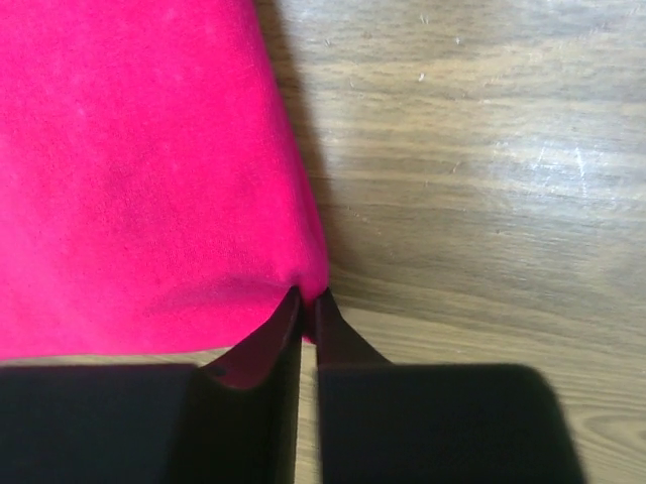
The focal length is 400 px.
1. Point to the bright pink-red t-shirt, then give the depth in inches. Write "None" for anything that's not in the picture.
(142, 171), 5 inches
2. Less than 5 inches between the lens and point (21, 321)?
No.
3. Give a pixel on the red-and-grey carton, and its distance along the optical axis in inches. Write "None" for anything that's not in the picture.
None
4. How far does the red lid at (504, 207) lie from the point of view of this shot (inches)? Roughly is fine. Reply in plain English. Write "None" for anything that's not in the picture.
None
